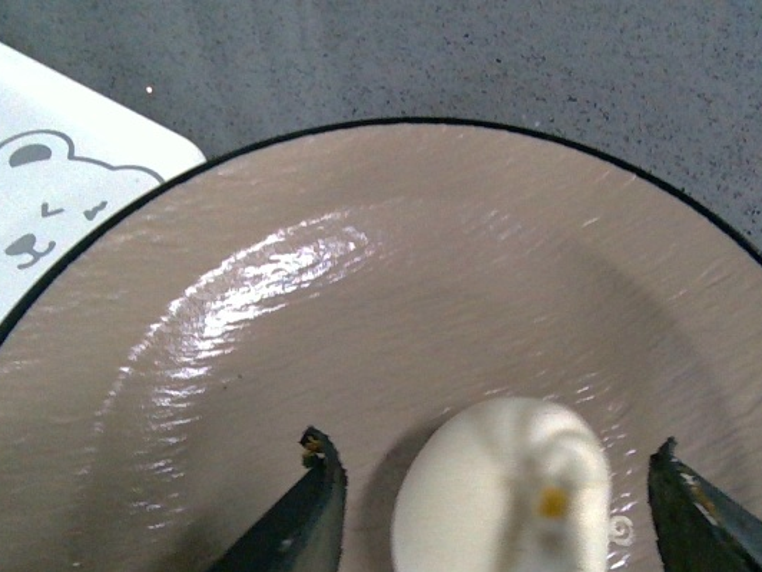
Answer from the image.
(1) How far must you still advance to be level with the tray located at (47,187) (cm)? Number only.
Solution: 17.0
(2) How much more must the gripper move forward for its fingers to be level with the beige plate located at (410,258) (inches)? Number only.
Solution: 3.8
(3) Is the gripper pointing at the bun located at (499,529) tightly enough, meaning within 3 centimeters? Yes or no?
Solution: Yes
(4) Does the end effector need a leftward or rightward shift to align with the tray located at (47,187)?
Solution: left
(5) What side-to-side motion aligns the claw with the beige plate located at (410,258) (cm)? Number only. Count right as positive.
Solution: -1.8
